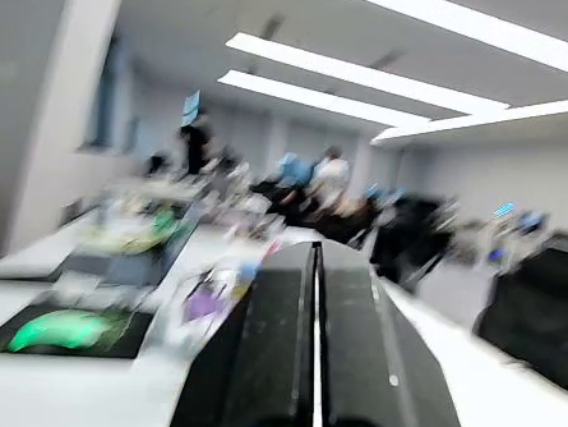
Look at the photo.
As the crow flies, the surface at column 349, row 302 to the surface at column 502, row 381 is 893 mm.
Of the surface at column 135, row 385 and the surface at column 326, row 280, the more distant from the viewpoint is the surface at column 135, row 385.
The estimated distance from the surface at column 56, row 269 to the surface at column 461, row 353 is 1040 mm.
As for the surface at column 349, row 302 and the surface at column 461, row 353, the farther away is the surface at column 461, row 353.
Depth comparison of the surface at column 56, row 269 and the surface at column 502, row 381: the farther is the surface at column 56, row 269.
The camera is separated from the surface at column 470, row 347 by 928 mm.
